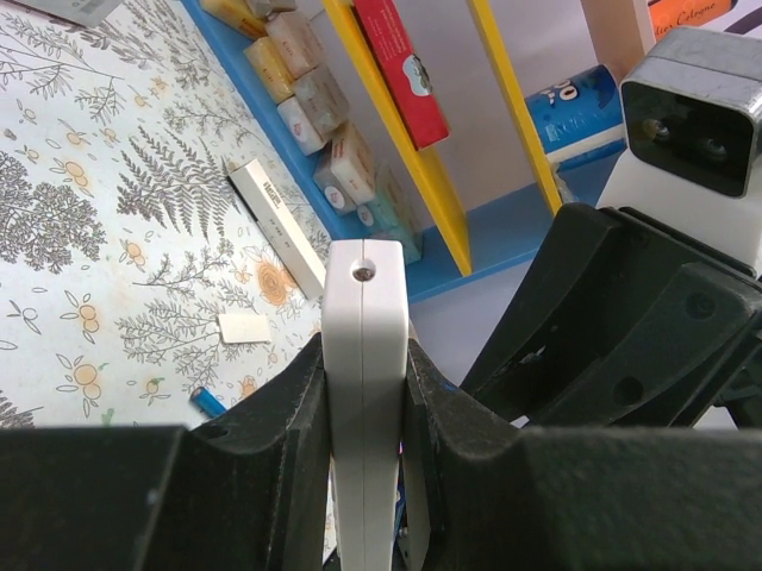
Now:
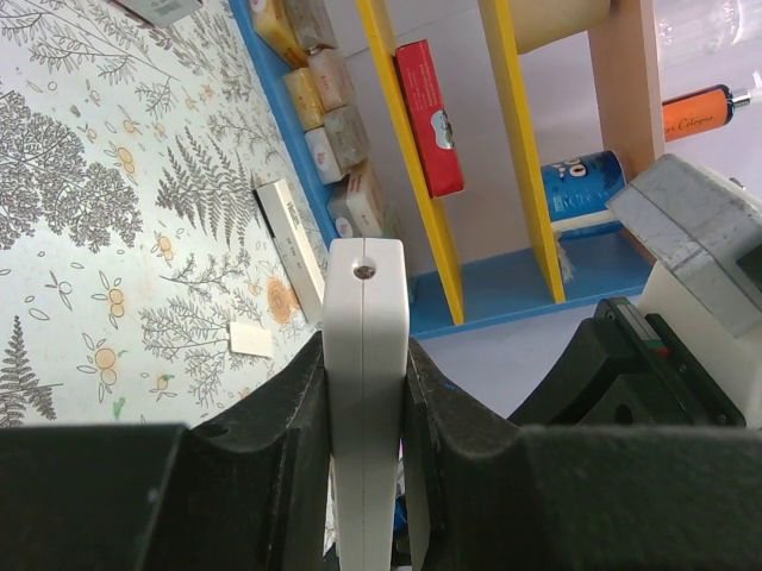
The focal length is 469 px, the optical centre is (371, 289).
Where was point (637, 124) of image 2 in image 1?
[625, 30]
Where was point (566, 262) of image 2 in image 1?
[567, 193]
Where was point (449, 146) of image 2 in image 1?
[427, 92]
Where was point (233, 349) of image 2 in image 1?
[226, 340]
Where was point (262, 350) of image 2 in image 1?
[259, 335]
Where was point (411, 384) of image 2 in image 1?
on the gripper
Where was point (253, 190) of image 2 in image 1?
[226, 177]
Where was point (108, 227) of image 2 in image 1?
[68, 245]
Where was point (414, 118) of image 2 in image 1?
[385, 68]
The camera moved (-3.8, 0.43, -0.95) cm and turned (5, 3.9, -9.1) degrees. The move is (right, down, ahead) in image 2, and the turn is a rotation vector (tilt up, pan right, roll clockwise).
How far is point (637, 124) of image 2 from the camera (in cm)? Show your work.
In image 1: (625, 30)
Lens distortion: small
Without the rotation = (625, 30) rotated by (-5, -3.9, 9.1) degrees = (608, 126)
Shift in x = 608 − 637 = -29 px
Pixels from centre = 608 − 371 = 237 px
Depth = (focal length × move right − pixels from centre × move ahead) / shift = (469 × (-3.8) − 237 × (-0.95)) / (-29) = (-1782.2 − (-225.15)) / (-29) = -1557.05 / (-29) = 53.7 cm
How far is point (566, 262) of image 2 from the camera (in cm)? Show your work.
In image 1: (567, 193)
Lens distortion: small
Without the rotation = (567, 193) rotated by (-5, -3.9, 9.1) degrees = (538, 265)
Shift in x = 538 − 566 = -28 px
Pixels from centre = 538 − 371 = 167 px
Depth = (focal length × move right − pixels from centre × move ahead) / shift = (469 × (-3.8) − 167 × (-0.95)) / (-28) = (-1782.2 − (-158.65)) / (-28) = -1623.55 / (-28) = 58.0 cm
